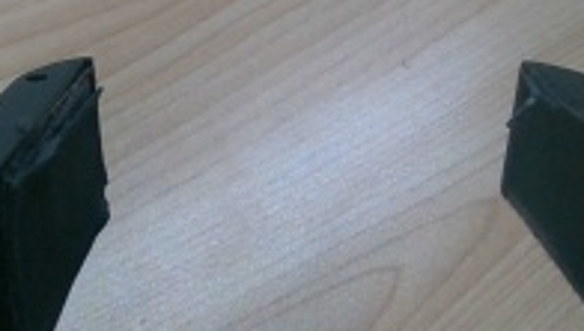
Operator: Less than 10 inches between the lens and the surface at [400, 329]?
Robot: yes
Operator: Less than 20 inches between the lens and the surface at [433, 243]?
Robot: yes
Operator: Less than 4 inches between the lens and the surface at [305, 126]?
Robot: no
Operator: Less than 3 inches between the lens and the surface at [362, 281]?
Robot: no
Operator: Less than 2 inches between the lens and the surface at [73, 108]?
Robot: no
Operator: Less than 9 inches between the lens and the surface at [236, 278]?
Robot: yes
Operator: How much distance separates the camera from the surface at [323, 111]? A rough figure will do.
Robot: approx. 8 inches
